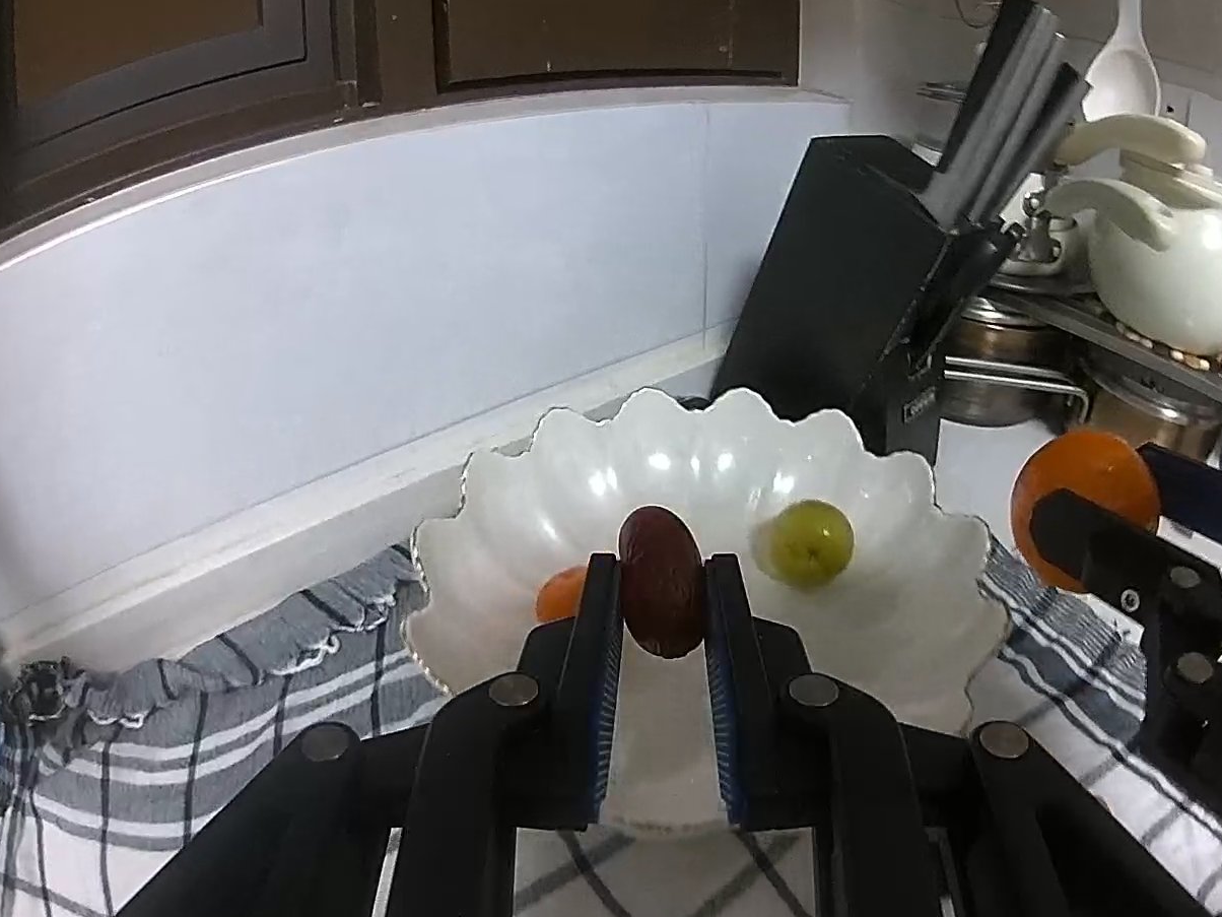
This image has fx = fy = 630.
From the camera's view, relative to the small orange fruit at (557, 594), the green fruit at (811, 543) is on the right.
The displacement taking the white scalloped bowl at (902, 638) to the green fruit at (811, 543), expressed in the camera's left/right, up/down and forward/back, is 1.8 inches to the left, 1.8 inches up and 1.2 inches forward.
The horizontal direction the dark red date must move in the image to reach the black knife block at (862, 313) is right.
Pushing the white scalloped bowl at (902, 638) to the dark red date moves it, in depth from the camera, closer
The black knife block at (862, 313) is the target; the vertical direction the green fruit at (811, 543) needs to travel in the image is up.
